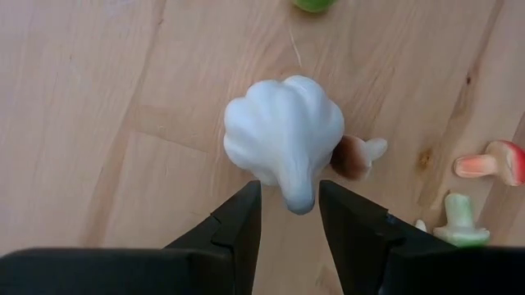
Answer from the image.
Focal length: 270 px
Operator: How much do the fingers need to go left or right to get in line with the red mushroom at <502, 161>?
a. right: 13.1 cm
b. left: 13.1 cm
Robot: a
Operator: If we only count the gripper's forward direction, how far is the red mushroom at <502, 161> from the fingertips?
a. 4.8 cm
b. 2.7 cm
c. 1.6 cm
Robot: a
